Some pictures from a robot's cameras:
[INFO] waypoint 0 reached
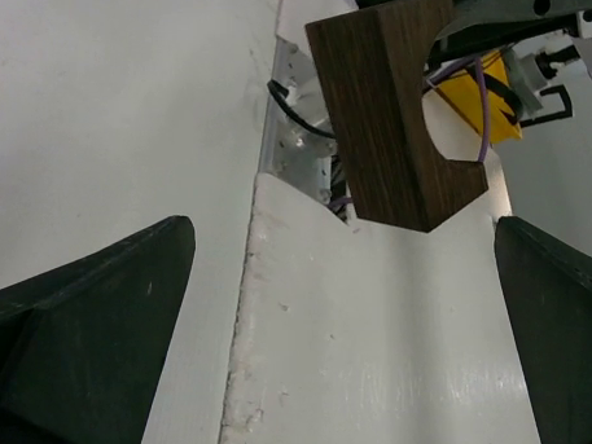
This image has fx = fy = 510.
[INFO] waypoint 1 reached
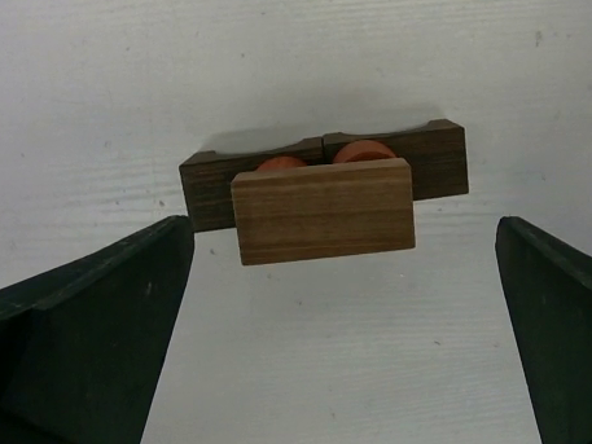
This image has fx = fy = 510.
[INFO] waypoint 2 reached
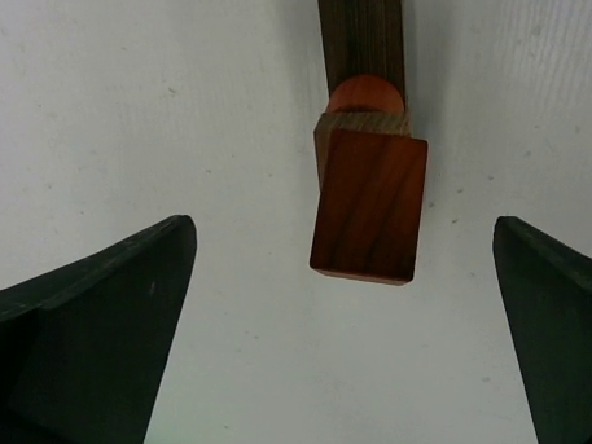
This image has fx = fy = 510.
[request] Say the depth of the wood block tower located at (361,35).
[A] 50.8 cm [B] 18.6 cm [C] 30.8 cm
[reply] B
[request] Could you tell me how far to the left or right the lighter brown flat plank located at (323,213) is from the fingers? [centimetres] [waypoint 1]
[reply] left: 0.7 cm
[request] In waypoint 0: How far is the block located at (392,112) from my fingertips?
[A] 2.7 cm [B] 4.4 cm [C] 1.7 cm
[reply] B
